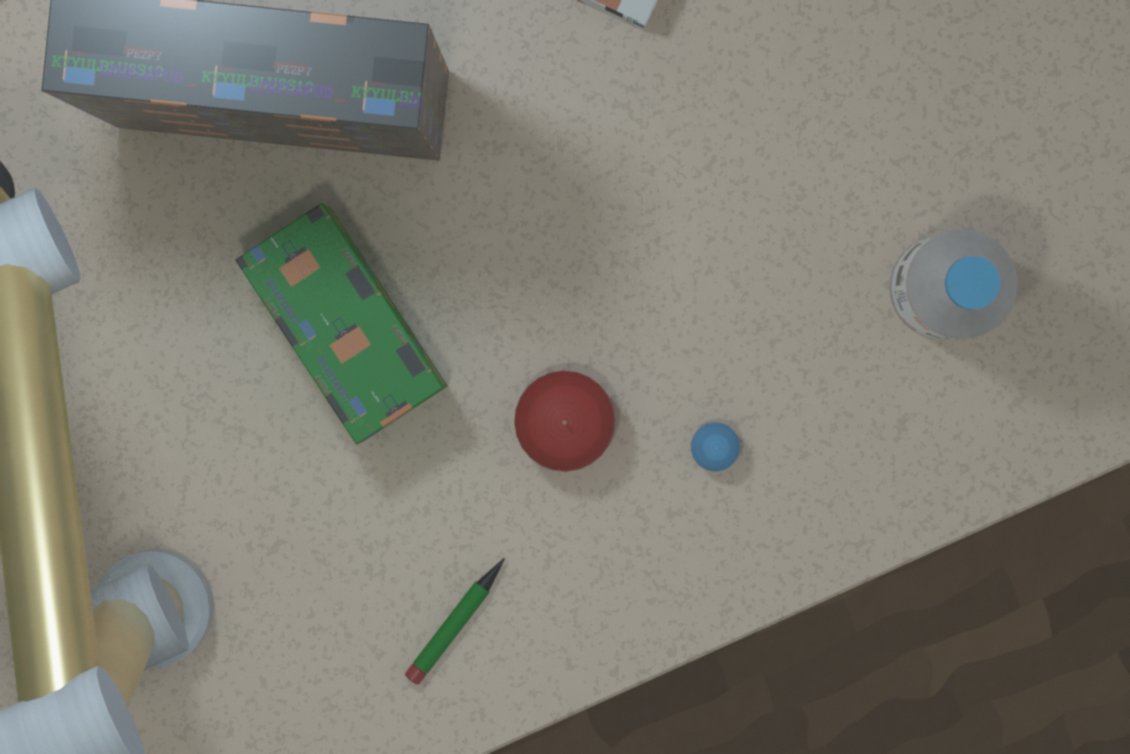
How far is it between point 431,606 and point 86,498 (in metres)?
0.222

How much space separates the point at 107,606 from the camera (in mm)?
1750

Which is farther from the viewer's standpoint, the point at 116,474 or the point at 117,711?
the point at 116,474

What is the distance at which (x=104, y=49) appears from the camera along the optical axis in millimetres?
1657

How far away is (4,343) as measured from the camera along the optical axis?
5.237 feet

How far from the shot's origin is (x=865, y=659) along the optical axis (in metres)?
2.664

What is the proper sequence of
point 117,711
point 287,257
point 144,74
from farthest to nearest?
point 287,257 → point 144,74 → point 117,711

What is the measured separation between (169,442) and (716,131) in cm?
38.6

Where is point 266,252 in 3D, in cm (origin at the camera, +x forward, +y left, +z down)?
(187.0, 17.6, -7.3)

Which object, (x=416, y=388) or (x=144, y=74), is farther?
(x=416, y=388)

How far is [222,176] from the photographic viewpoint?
6.376ft

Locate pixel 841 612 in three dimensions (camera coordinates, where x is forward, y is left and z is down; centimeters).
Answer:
(266.3, -23.3, 19.8)

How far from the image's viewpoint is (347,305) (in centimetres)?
187.0

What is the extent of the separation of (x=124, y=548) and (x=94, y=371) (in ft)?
0.362

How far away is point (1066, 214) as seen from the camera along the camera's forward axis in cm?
194.3

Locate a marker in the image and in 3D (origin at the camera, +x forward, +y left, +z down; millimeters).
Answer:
(452, 626), at (1935, 69, 152)

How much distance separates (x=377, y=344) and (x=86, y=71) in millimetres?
291

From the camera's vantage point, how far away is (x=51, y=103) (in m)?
1.943
